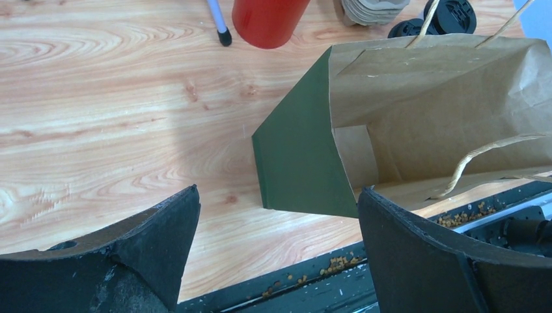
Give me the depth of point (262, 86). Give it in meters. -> 0.453 m
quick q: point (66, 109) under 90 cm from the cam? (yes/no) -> yes
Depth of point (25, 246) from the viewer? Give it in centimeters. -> 33.3 cm
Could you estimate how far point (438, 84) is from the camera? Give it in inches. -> 12.4 in
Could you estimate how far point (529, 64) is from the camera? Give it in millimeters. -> 254 mm
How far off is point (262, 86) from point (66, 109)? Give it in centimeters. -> 27.4 cm
